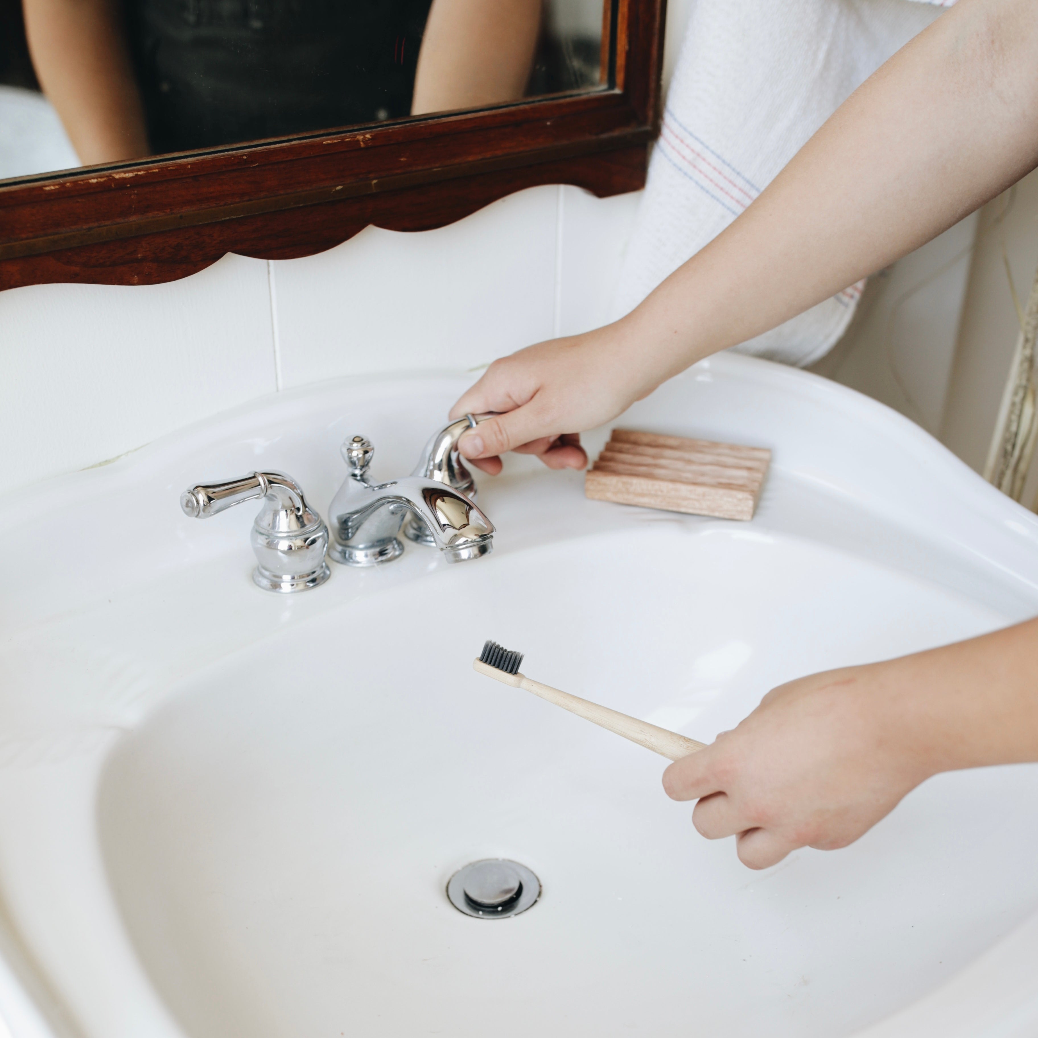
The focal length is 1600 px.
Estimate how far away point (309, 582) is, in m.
0.977
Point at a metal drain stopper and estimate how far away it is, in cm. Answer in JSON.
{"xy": [493, 889], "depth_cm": 94.8}
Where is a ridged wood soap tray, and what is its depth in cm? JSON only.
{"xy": [678, 474], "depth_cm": 108.3}
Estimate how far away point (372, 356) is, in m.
1.060
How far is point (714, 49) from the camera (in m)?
1.059
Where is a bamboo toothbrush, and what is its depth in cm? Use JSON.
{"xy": [584, 708], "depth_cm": 84.1}
